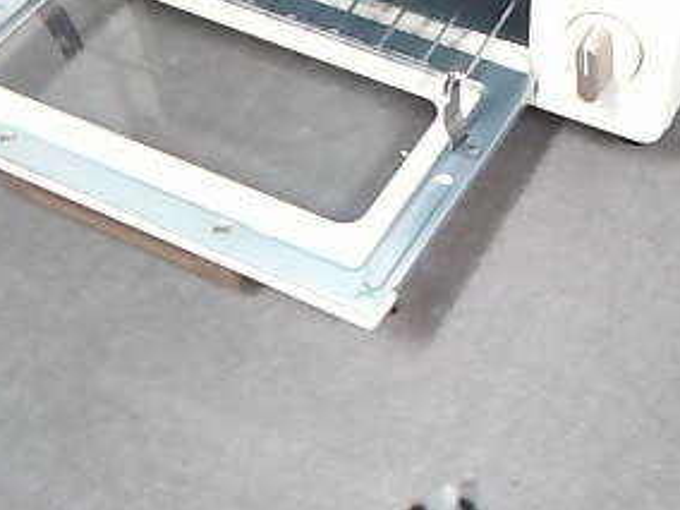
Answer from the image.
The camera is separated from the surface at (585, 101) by 0.483 meters.
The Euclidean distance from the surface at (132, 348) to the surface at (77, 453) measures 0.055 meters.
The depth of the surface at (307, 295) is 0.468 meters.
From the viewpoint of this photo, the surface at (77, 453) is 0.479 meters away.
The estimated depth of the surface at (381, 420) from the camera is 0.470 meters.
